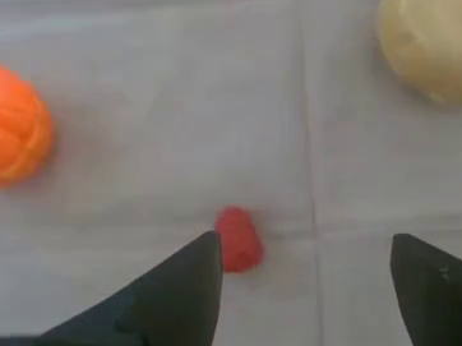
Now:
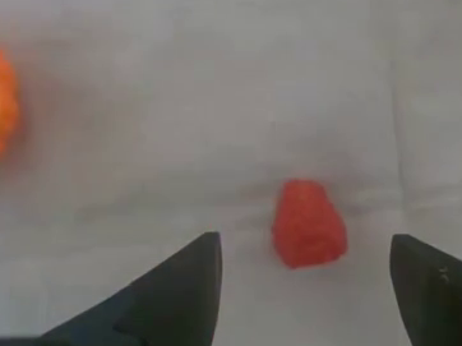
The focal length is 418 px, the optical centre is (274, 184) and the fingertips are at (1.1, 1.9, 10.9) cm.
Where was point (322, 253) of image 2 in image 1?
[241, 263]
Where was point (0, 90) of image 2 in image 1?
[40, 128]
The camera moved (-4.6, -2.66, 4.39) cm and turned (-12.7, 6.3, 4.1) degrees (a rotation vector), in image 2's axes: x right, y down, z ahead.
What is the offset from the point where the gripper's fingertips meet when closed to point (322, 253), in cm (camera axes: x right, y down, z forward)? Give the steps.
In image 1: (241, 263)
Lens distortion: small
Without the rotation = (241, 263) rotated by (12.7, -6.3, -4.1) degrees = (197, 174)
Disparity in x = 197 - 322 = -125 px
Pixels from centre = 197 - 274 = -77 px
Depth = (focal length * move right - pixels from centre * move ahead) / disparity = (418 * (-4.6) - (-77) * 4.39) / (-125) = (-1922.8 - (-338.03)) / (-125) = -1584.77 / (-125) = 12.7 cm
Right of the camera = (x - centre x) * depth / focal length = (322 - 274) * 12.7 / 418 = 1.5 cm
Down from the camera = (y - centre y) * depth / focal length = (253 - 184) * 12.7 / 418 = 2.1 cm
Offset = (right, down, depth) - fingertips = (1.5, 2.1, 12.7) - (1.1, 1.9, 10.9) = (0.4, 0.2, 1.8) cm
Between the fingers? maybe
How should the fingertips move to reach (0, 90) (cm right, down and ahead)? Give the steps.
In image 1: (40, 128)
Lens distortion: small
Without the rotation = (40, 128) rotated by (12.7, -6.3, -4.1) degrees = (-48, 42)
Disparity in x = -48 - 0 = -48 px
Pixels from centre = -48 - 274 = -322 px
Depth = (focal length * move right - pixels from centre * move ahead) / disparity = (418 * (-4.6) - (-322) * 4.39) / (-48) = (-1922.8 - (-1413.58)) / (-48) = -509.22 / (-48) = 10.6 cm
Right of the camera = (x - centre x) * depth / focal length = (0 - 274) * 10.6 / 418 = -6.9 cm
Down from the camera = (y - centre y) * depth / focal length = (90 - 184) * 10.6 / 418 = -2.4 cm
Offset = (right, down, depth) - fingertips = (-6.9, -2.4, 10.6) - (1.1, 1.9, 10.9) = (-8.0, -4.3, -0.3) cm
Between the fingers? no
